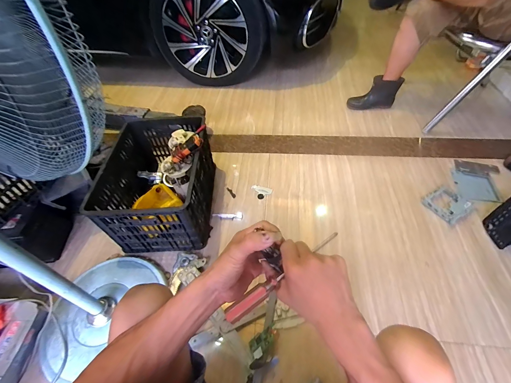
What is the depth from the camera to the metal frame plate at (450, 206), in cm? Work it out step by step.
Edge pixels: (431, 192), (464, 217)
Real size parallel to the image plane ≈ 16.7 cm
Apparent size = √((464 − 431)² + (217 − 192)²) = 41 px
Focal length ≈ 250 px
Depth = focal length × real size / apparent size = 250 × 16.7 / 41 = 101.8 cm
